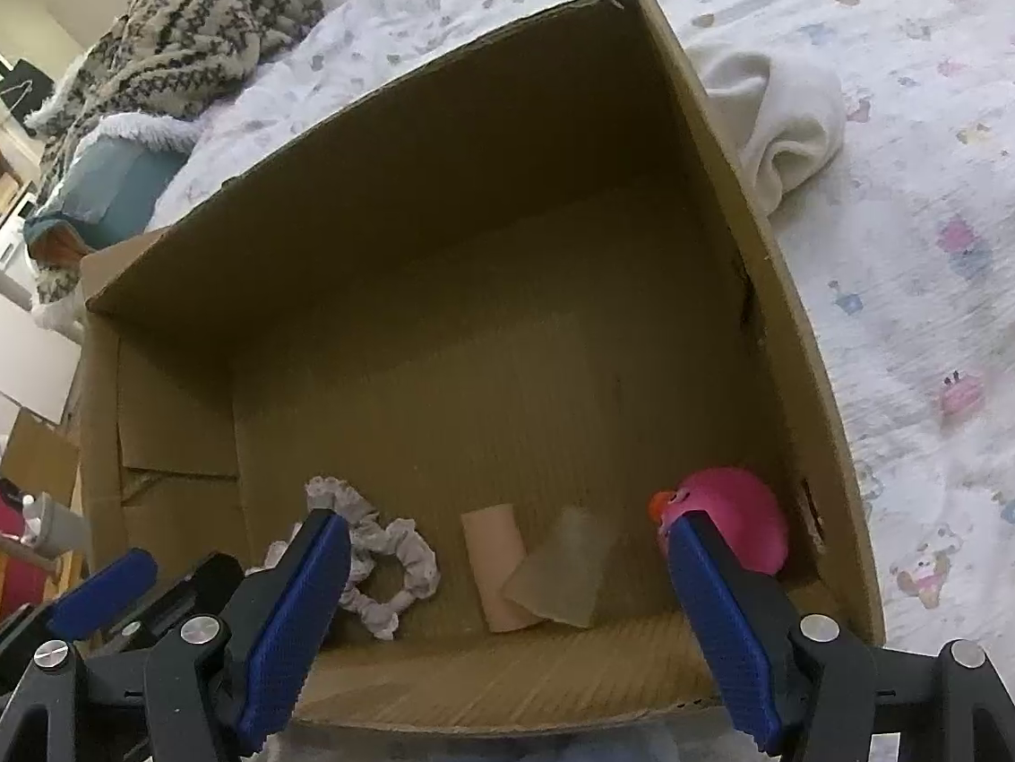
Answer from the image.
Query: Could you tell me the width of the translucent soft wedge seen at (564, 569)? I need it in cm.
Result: 3.1 cm
